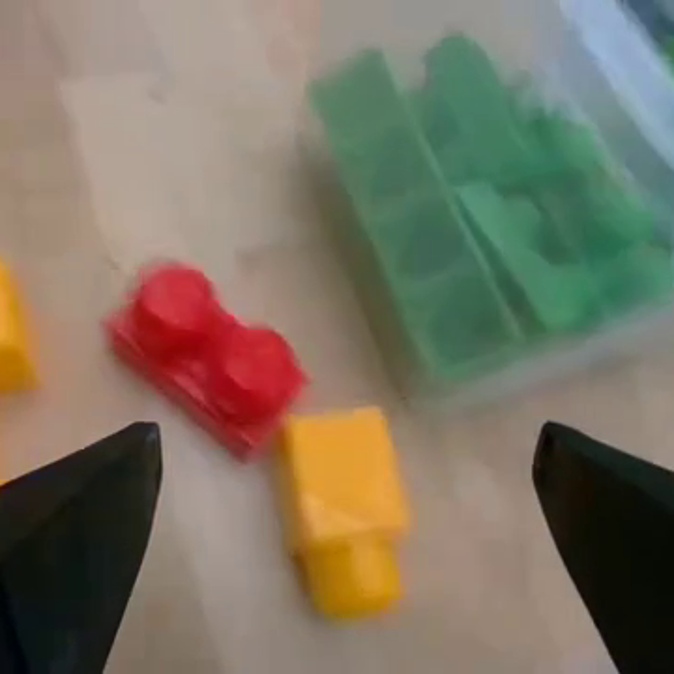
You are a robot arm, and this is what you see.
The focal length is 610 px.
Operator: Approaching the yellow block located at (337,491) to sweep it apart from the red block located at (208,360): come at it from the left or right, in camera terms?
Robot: Left
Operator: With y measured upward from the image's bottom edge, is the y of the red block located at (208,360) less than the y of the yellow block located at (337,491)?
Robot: No
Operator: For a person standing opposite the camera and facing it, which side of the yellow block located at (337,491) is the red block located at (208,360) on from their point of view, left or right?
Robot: Right
